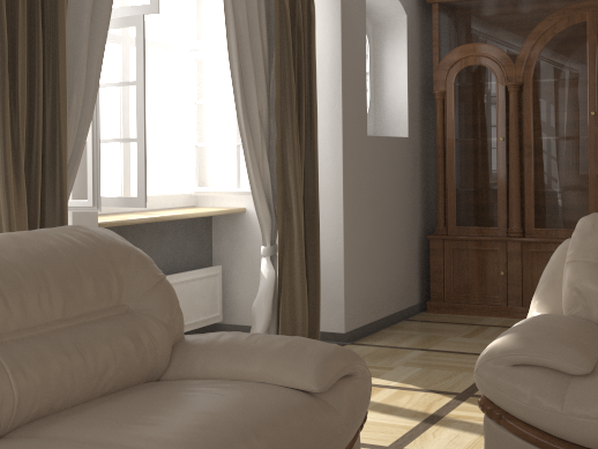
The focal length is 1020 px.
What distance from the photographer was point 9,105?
354cm

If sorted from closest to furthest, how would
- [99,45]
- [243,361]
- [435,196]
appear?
[243,361] → [99,45] → [435,196]

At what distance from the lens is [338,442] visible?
2.89 meters

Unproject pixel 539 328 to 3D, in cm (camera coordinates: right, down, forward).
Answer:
(75, 32, 332)

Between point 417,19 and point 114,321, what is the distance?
499 cm

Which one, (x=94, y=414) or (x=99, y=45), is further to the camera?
(x=99, y=45)

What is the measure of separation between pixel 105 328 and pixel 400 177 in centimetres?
445

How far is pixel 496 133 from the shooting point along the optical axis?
23.6 ft

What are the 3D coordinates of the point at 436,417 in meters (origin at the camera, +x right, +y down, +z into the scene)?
(0.58, 0.81, 4.47)

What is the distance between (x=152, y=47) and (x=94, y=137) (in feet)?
5.72

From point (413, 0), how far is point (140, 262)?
4691 mm

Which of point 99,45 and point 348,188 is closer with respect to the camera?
point 99,45

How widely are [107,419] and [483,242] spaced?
200 inches

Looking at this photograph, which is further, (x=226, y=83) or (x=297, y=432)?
(x=226, y=83)

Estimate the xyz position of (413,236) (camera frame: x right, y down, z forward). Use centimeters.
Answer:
(81, 8, 736)

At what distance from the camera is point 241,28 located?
17.4 ft

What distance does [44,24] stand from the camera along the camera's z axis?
12.3 ft

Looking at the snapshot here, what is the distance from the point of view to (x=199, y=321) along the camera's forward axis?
6.17 m

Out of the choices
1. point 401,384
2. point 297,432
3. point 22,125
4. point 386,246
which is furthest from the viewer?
point 386,246

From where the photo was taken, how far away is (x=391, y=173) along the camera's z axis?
6.92 m

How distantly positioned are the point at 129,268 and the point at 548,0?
15.7 ft

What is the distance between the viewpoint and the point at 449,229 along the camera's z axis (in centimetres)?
738

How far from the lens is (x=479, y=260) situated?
728 centimetres
